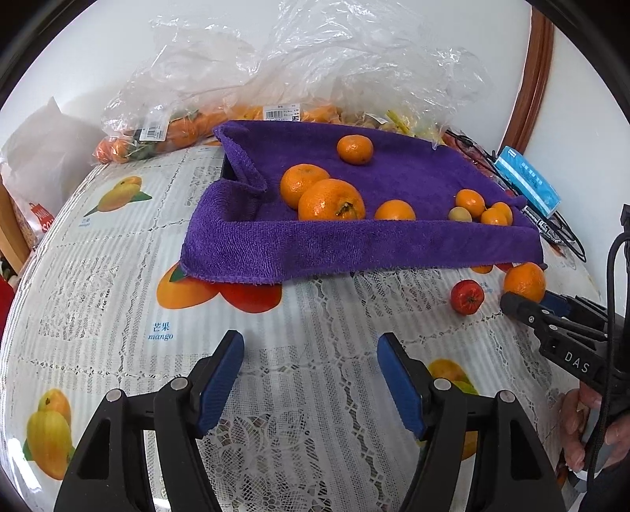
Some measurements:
distance from camera to the spot at pixel (327, 425): 98 millimetres
depth of the spot at pixel (288, 351): 121 millimetres
distance between the spot at pixel (432, 122) and the spot at pixel (327, 425): 365 millimetres
the spot at pixel (351, 71) camera distance: 242 millimetres
the spot at pixel (128, 142) distance from viewpoint: 212 millimetres
the spot at pixel (409, 409) depth from viewpoint: 69 millimetres
range to the spot at pixel (292, 257): 130 millimetres
the spot at pixel (432, 122) depth estimate: 259 millimetres
